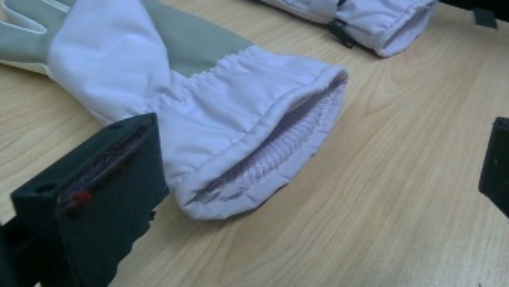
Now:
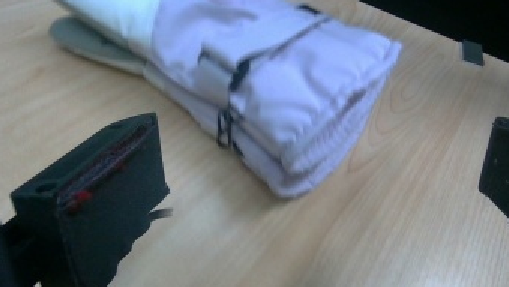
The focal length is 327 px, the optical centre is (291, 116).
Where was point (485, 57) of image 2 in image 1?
[498, 22]
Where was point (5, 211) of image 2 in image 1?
[19, 143]
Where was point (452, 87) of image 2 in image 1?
[467, 46]
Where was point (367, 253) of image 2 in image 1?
[391, 181]
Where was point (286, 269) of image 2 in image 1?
[306, 194]
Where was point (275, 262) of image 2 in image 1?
[295, 187]
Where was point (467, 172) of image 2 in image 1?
[490, 114]
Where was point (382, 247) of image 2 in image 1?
[407, 175]
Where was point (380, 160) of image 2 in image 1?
[398, 103]
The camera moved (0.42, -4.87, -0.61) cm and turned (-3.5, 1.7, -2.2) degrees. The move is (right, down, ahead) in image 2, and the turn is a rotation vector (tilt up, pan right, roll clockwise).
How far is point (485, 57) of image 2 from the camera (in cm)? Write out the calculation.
In image 1: (498, 22)
Lens distortion: small
With the camera's turn undone = (498, 22) rotated by (3.5, -1.7, 2.2) degrees = (492, 10)
Shift in y = 10 − 57 = -47 px
Pixels from centre = 10 − 116 = -106 px
Depth = (focal length × move down − pixels from centre × move ahead) / shift = (327 × (-4.87) − (-106) × (-0.61)) / (-47) = (-1592.49 − 64.66) / (-47) = -1657.15 / (-47) = 35.3 cm
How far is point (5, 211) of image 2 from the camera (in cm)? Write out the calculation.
In image 1: (19, 143)
Lens distortion: small
With the camera's turn undone = (19, 143) rotated by (3.5, -1.7, 2.2) degrees = (2, 113)
Shift in y = 113 − 211 = -98 px
Pixels from centre = 113 − 116 = -3 px
Depth = (focal length × move down − pixels from centre × move ahead) / shift = (327 × (-4.87) − (-3) × (-0.61)) / (-98) = (-1592.49 − 1.83) / (-98) = -1594.32 / (-98) = 16.3 cm
